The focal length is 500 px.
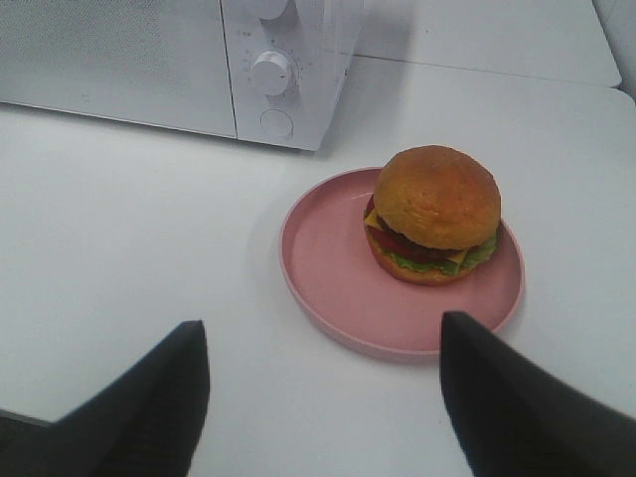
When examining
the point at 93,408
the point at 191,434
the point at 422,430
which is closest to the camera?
the point at 93,408

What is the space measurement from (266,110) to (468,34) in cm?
41.5

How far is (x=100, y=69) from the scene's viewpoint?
519 millimetres

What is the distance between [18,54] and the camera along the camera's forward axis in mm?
528

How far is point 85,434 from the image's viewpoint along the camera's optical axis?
7.1 cm

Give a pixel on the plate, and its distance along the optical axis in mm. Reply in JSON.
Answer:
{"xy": [328, 257], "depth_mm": 454}

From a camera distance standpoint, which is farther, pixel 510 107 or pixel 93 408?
pixel 510 107

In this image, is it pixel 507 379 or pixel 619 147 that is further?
pixel 619 147

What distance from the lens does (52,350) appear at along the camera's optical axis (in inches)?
15.33

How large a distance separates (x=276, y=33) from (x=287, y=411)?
318 millimetres

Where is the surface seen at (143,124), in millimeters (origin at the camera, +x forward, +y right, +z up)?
(587, -205, 112)

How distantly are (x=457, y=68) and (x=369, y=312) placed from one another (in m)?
0.429

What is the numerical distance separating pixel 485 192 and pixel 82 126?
0.456m

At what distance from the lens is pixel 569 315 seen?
424mm

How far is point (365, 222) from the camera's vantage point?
44.0 cm

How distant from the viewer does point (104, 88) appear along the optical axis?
53.7 cm

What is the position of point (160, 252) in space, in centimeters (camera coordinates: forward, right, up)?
(45.7, -14.5, -3.0)

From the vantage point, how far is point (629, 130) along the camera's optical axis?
606mm
